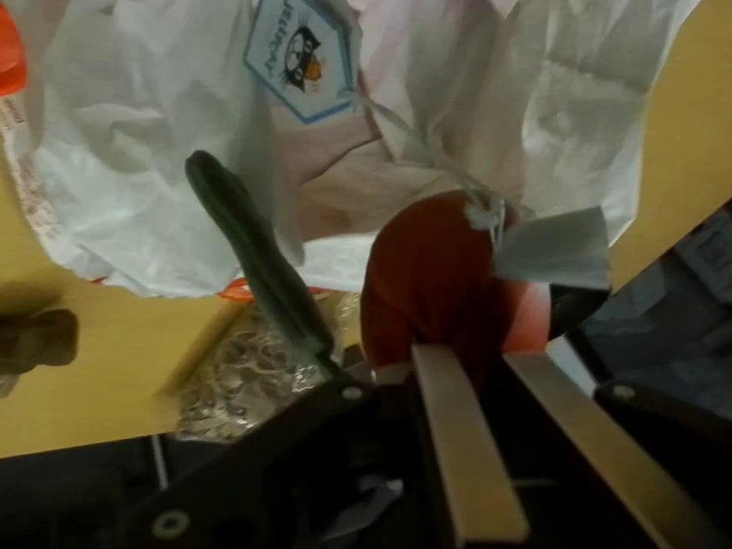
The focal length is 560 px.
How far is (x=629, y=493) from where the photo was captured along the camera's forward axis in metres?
0.084

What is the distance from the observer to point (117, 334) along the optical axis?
552 mm

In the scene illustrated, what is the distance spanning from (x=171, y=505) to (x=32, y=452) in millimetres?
733

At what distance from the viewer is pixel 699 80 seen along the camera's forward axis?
58.3cm

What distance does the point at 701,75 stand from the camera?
578 mm

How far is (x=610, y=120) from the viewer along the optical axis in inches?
12.24

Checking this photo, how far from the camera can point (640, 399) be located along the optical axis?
12.0 centimetres

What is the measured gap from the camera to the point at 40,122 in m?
0.209

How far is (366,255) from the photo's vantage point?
364 mm

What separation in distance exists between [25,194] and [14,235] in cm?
7.3

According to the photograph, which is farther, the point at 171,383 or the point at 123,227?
the point at 171,383

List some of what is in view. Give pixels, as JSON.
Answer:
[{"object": "hexagonal tag", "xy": [303, 60]}]

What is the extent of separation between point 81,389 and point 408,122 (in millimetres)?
453

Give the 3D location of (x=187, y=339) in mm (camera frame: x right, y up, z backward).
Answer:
(-196, -72, -609)

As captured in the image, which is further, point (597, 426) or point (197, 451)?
point (197, 451)

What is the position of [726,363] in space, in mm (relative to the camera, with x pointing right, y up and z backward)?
(1476, -365, -2347)

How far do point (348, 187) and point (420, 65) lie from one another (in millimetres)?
107

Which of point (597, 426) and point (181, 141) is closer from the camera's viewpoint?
point (597, 426)
